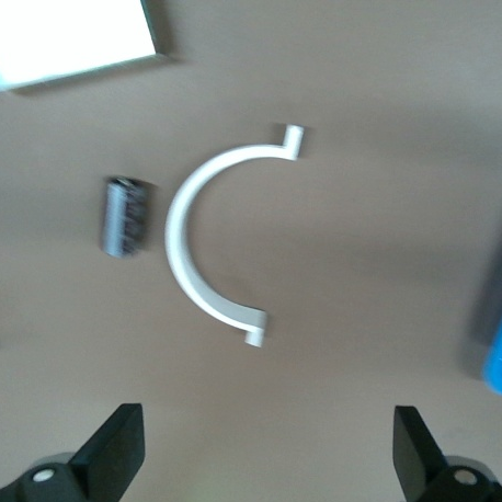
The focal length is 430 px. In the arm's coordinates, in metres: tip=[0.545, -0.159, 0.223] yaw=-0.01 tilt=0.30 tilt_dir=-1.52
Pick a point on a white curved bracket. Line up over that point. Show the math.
White curved bracket: at (178, 228)
Spot straight below the gripper: (278, 239)
Gap right in the image ≈ -0.082 m
Gap up in the image ≈ 0.017 m
Image right, in the arm's axes = (cos(yaw), sin(yaw)) = (cos(-0.01), sin(-0.01)) = (1.000, -0.010)
Image up, in the arm's axes = (-sin(yaw), cos(yaw)) = (0.010, 1.000)
Move = gap right × image right + gap up × image up = -0.082 × (1.000, -0.010) + 0.017 × (0.010, 1.000) = (-0.082, 0.018) m
Goal = tip + move = (0.545, -0.159) + (-0.082, 0.018) = (0.463, -0.141) m
Length of the move = √((-0.082)² + 0.018²) = 0.084 m
Lined up before the move (within 0.02 m)? 0.084 ≥ 0.02, so no
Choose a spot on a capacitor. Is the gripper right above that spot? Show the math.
Capacitor: at (126, 217)
Spot straight below the gripper: (278, 239)
Gap right in the image ≈ -0.121 m
Gap up in the image ≈ 0.030 m
Image right, in the arm's axes = (cos(yaw), sin(yaw)) = (cos(-0.01), sin(-0.01)) = (1.000, -0.010)
Image up, in the arm's axes = (-sin(yaw), cos(yaw)) = (0.010, 1.000)
Move = gap right × image right + gap up × image up = -0.121 × (1.000, -0.010) + 0.030 × (0.010, 1.000) = (-0.121, 0.031) m
Goal = tip + move = (0.545, -0.159) + (-0.121, 0.031) = (0.424, -0.128) m
Length of the move = √((-0.121)² + 0.031²) = 0.125 m
Lined up (within 0.02 m)? 0.125 ≥ 0.02, so no
